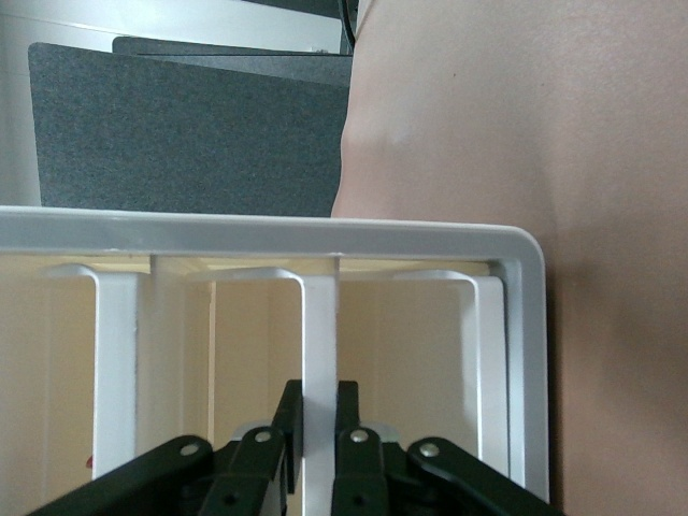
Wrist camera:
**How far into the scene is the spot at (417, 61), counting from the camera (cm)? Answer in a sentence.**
The spot at (417, 61) lies at roughly 31.3 cm from the camera.

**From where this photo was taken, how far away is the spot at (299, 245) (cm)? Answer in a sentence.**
Measured from the camera, the spot at (299, 245) is 13.8 cm away.

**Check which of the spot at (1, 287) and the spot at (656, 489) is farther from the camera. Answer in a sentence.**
Given the spot at (1, 287) and the spot at (656, 489), the farther one from the lens is the spot at (1, 287).

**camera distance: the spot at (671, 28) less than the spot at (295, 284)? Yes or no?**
yes

